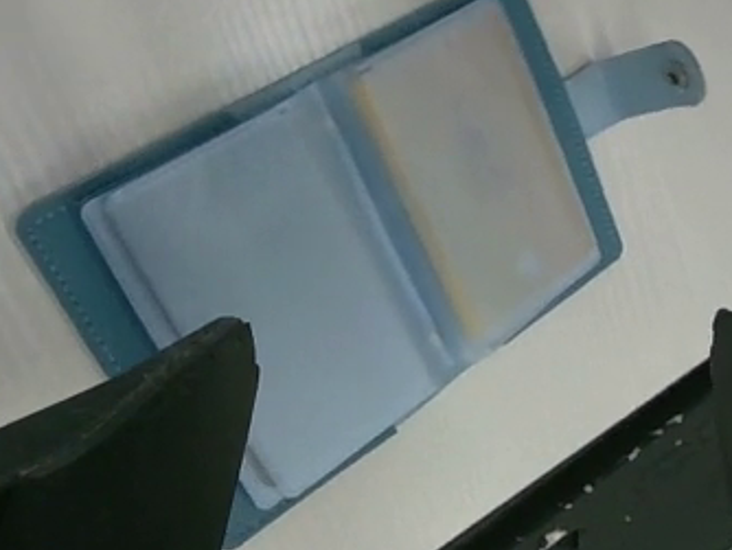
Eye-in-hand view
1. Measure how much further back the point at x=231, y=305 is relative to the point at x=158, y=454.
11.7 cm
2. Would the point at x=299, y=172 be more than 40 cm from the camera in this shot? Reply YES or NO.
NO
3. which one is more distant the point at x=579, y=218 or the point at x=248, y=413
the point at x=579, y=218
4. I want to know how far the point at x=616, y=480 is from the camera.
30.0 cm
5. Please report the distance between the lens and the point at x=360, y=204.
23.8 cm
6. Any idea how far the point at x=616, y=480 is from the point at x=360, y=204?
14.4 cm
